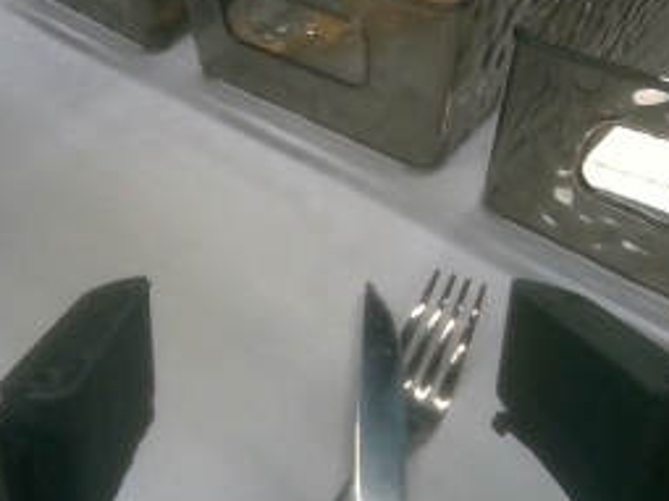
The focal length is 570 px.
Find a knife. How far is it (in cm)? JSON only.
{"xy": [381, 407], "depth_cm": 18.0}
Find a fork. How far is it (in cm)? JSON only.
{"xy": [431, 331], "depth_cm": 19.8}
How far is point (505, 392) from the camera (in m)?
0.102
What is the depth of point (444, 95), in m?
0.220
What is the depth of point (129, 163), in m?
0.276
